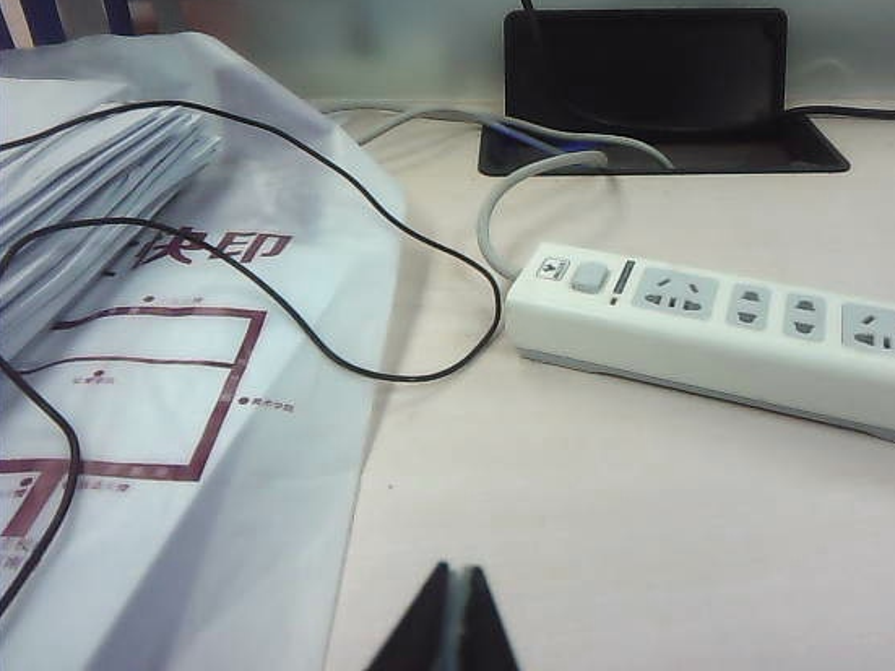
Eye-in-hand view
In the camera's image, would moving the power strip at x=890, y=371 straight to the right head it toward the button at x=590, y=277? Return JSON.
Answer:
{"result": "no"}
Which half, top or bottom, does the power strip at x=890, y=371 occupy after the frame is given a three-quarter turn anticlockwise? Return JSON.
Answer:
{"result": "bottom"}
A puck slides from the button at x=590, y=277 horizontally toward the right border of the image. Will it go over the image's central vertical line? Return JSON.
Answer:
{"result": "no"}
